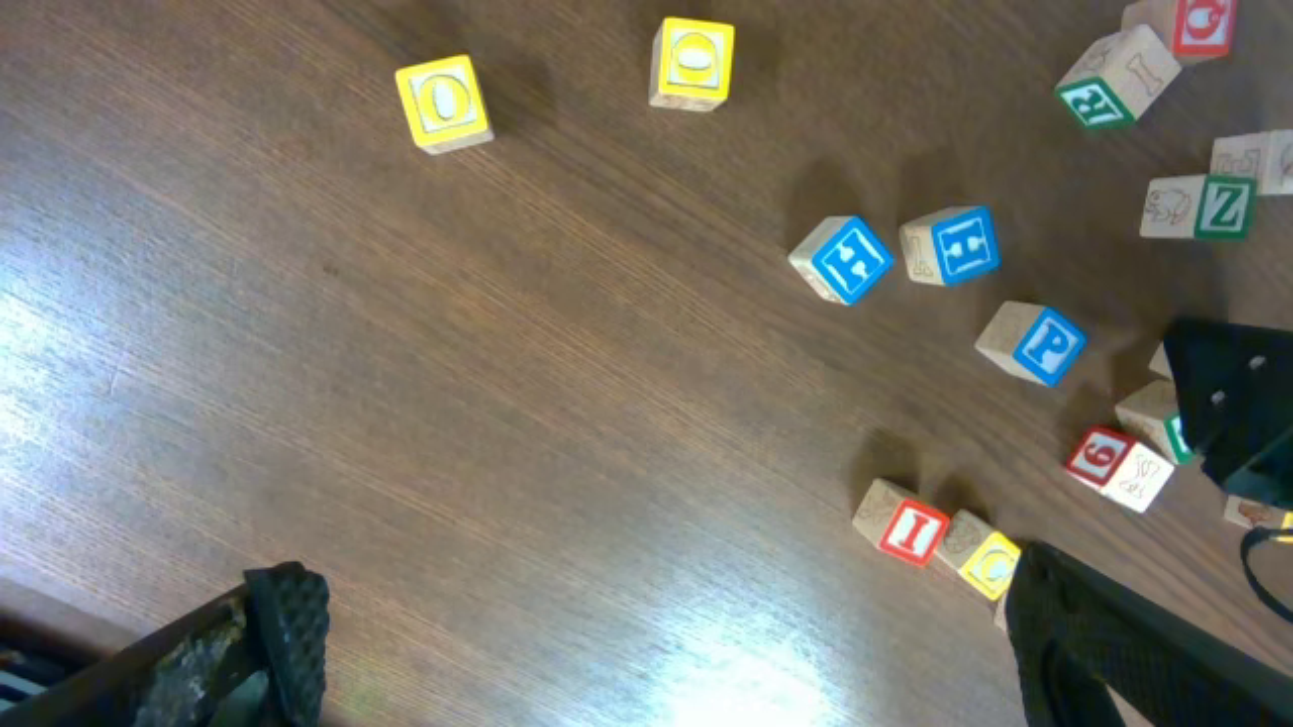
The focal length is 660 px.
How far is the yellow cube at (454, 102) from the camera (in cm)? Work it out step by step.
Physical span ≈ 3.1 cm
Edges: (407, 115), (481, 95)
Span in the image = sqrt((481 - 407)^2 + (115 - 95)^2) = 77 px
Distance from the camera = focal length * physical span / span in the image = 660 * 3.1 / 77 = 26.6 cm
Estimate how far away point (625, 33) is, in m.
0.296
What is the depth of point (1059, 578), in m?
0.080
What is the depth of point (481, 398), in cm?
31.9
